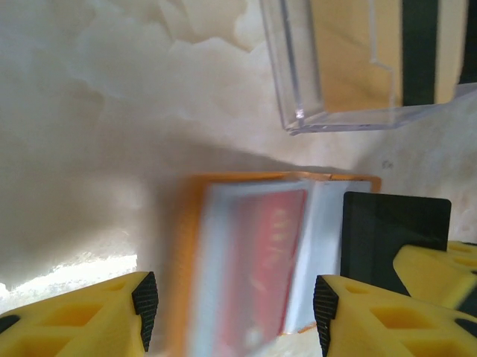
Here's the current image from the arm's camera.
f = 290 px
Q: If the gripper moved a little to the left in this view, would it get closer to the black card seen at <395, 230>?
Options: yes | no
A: no
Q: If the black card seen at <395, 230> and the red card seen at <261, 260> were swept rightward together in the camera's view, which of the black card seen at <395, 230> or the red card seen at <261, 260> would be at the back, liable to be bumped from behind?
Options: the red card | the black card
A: the red card
